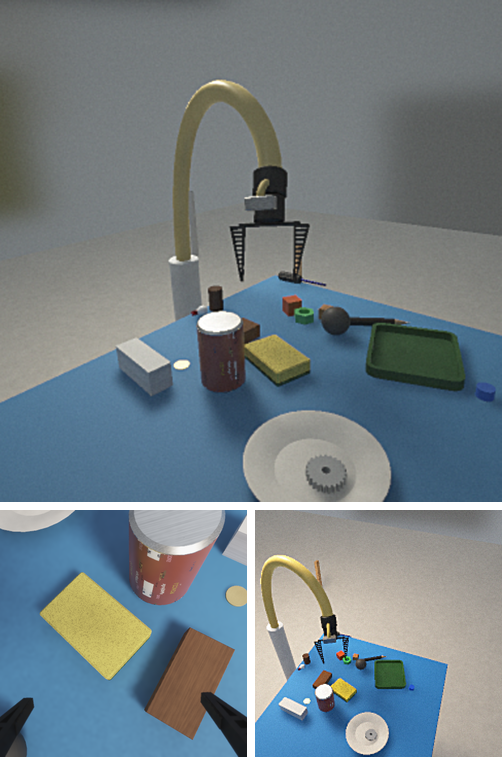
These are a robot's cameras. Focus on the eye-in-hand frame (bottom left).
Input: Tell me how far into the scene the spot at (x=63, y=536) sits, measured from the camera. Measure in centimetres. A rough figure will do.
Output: The distance from the camera to the spot at (x=63, y=536) is 30 centimetres.
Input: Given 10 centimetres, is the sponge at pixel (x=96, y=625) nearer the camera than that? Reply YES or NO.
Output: NO.
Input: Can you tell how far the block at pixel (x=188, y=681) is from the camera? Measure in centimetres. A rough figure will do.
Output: In camera coordinates, the block at pixel (x=188, y=681) has a depth of 23 centimetres.
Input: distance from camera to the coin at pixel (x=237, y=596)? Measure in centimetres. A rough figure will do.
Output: The estimated depth of the coin at pixel (x=237, y=596) from the camera is 27 centimetres.
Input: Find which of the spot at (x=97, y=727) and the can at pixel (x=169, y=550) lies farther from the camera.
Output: Between the can at pixel (x=169, y=550) and the spot at (x=97, y=727), the one that lies farther from the camera is the spot at (x=97, y=727).
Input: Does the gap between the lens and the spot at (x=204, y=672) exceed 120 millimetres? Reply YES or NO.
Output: YES.
